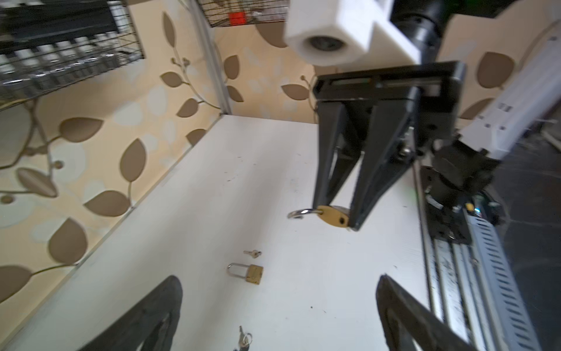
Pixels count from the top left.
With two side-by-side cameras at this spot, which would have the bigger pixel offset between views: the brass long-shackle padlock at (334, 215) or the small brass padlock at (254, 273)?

the brass long-shackle padlock

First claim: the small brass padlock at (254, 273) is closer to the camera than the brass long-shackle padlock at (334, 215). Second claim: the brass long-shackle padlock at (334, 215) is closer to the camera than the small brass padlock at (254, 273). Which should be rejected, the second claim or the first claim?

the first claim

